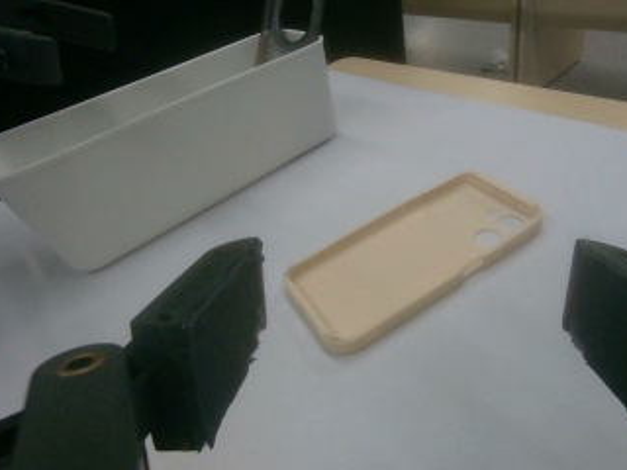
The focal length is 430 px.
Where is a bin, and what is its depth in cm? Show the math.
Location: (157, 167)
Edge pixels: (15, 213), (329, 91)
Span in pixels = √((329 − 15)² + (213 − 91)²) = 337 px
True span ≈ 25.9 cm
Depth = focal length × true span ÷ span in pixels = 430 × 25.9 ÷ 337 = 33.0 cm
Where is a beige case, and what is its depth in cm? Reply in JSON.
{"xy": [414, 255], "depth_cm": 28.6}
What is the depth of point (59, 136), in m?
0.346
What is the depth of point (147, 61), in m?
0.928
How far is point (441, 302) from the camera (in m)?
0.255
